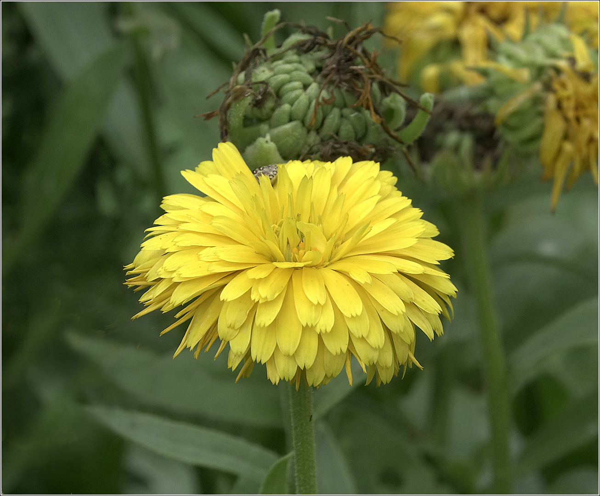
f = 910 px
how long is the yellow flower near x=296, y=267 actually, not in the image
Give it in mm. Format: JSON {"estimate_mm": 52}
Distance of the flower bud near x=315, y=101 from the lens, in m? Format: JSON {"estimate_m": 0.168}
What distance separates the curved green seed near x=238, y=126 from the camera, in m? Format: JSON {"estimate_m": 0.171}
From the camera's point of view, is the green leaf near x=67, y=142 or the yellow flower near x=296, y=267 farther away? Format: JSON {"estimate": "green leaf"}
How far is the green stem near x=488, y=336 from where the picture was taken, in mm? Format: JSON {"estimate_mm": 238}
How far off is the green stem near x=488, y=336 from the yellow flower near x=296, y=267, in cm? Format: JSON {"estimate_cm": 10.2}
